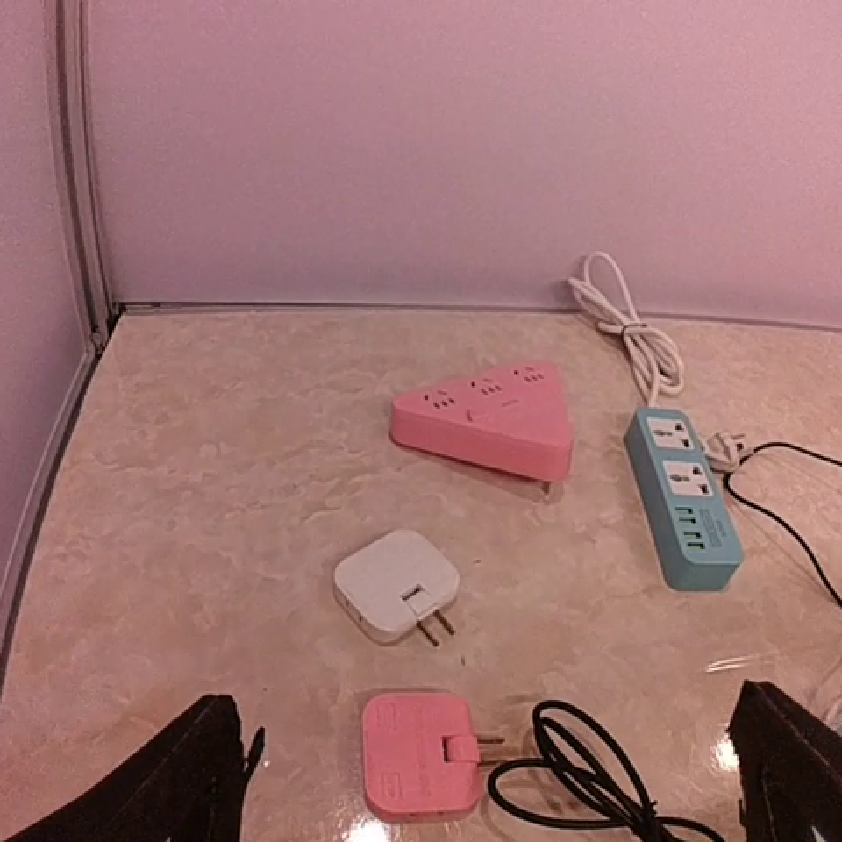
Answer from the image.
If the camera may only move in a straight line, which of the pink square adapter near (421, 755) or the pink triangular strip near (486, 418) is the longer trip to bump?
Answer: the pink triangular strip
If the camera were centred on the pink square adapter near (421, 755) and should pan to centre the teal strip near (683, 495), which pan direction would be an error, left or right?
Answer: left
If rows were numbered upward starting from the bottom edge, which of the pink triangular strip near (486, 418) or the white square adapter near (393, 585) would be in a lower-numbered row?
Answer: the white square adapter
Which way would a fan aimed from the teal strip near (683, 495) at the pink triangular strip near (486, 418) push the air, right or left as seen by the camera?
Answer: left
